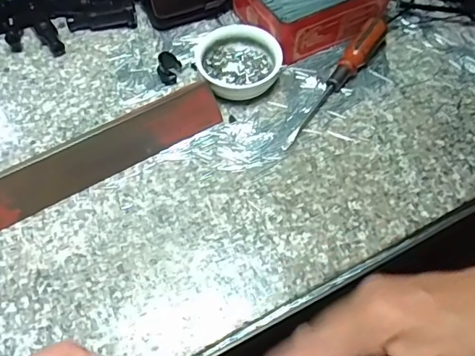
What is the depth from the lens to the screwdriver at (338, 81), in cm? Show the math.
Opposite edges: (385, 20), (281, 148)
True size parallel to the image plane ≈ 13.8 cm
Size in pixels = √((385 - 281)² + (148 - 20)²) = 165 px
Focal length ≈ 480 px
Distance from the camera = focal length × true size / size in pixels = 480 × 13.8 / 165 = 40.1 cm
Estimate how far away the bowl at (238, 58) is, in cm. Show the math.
Opposite edges: (194, 60), (283, 60)
True size parallel to the image plane ≈ 7.6 cm
Size in pixels = 283 - 194 = 89 px
Distance from the camera = focal length × true size / size in pixels = 480 × 7.6 / 89 = 41.0 cm
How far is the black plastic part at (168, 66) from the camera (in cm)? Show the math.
Opposite edges: (168, 51), (168, 85)
True size parallel to the image plane ≈ 3.0 cm
Size in pixels = 85 - 51 = 34 px
Distance from the camera = focal length × true size / size in pixels = 480 × 3.0 / 34 = 42.4 cm
